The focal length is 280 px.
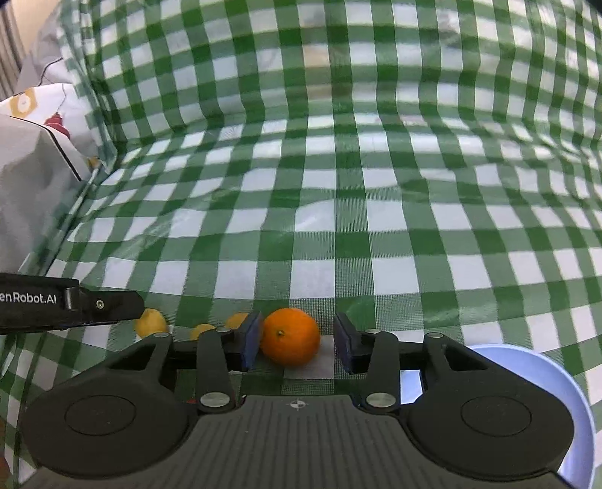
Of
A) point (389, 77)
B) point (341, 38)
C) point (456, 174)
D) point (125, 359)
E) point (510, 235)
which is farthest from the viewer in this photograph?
point (389, 77)

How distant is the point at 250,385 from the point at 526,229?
0.272 metres

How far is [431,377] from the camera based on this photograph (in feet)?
0.224

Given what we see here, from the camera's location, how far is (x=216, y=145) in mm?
341

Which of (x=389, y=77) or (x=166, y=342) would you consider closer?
(x=166, y=342)

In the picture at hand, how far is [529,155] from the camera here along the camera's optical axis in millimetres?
253

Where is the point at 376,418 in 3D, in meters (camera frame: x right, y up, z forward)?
(0.016, -0.034, 0.049)

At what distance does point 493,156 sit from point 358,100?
19.2 centimetres

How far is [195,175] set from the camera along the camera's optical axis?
0.306m

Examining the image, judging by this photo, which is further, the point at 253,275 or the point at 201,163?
the point at 201,163

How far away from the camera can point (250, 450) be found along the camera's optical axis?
4.0 centimetres

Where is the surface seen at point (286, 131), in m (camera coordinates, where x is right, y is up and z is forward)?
(-0.015, 0.152, 0.332)

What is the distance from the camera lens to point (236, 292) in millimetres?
211

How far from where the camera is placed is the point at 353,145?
0.297 meters

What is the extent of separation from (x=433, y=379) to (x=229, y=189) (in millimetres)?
259

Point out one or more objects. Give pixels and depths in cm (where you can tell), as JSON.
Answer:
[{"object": "radiator", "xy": [8, 49]}, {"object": "pale blue plate", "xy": [564, 395]}, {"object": "green-and-white gingham cloth", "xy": [339, 226], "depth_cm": 23.2}, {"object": "white printed fabric", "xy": [34, 102]}]

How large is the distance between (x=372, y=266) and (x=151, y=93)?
390 millimetres

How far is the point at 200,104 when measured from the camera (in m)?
0.347
